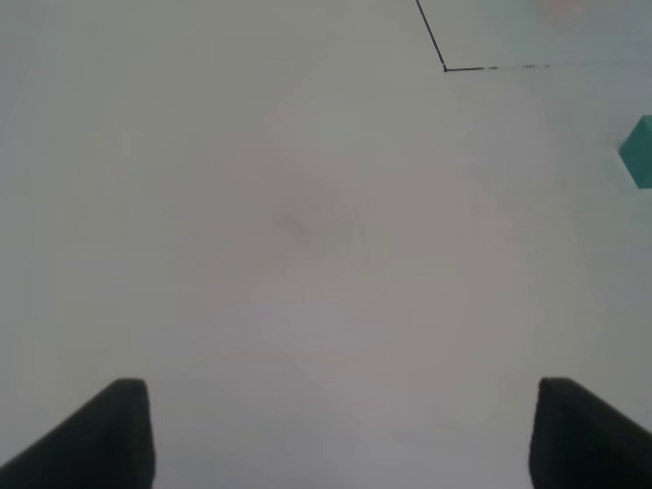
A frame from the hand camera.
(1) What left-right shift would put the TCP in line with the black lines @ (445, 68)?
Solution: 0.096 m to the right
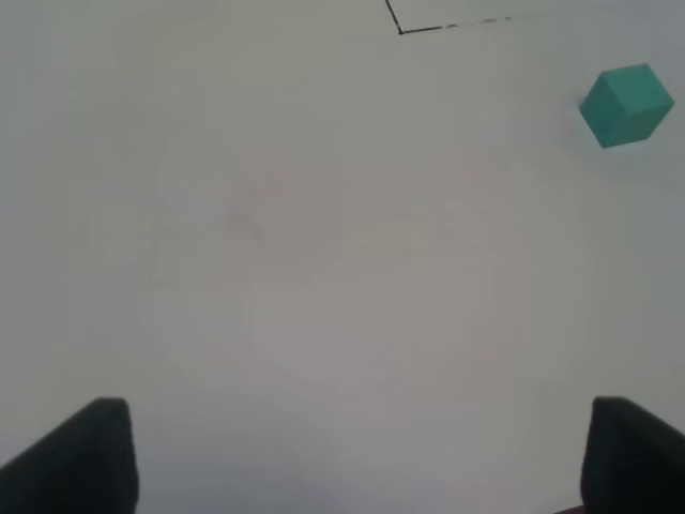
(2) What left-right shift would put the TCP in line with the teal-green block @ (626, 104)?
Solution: 0.188 m to the right
